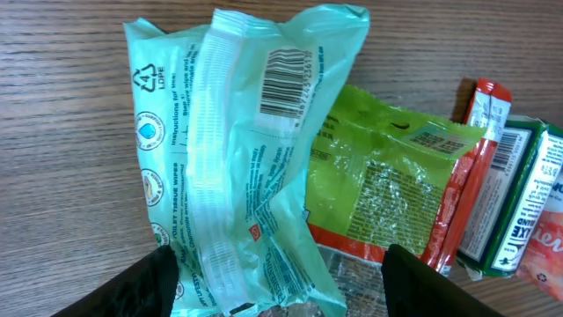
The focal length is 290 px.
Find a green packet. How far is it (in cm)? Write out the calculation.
Location: (522, 173)
Edge pixels: (483, 274), (542, 121)
Size in pixels = √((542 - 483)² + (274 - 121)²) = 164 px
Actual size ≈ 9.9 cm
Depth = focal length × actual size / size in pixels = 290 × 9.9 / 164 = 17.5 cm
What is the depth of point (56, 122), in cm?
11.6
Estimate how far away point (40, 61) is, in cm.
10.9
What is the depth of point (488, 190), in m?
0.179
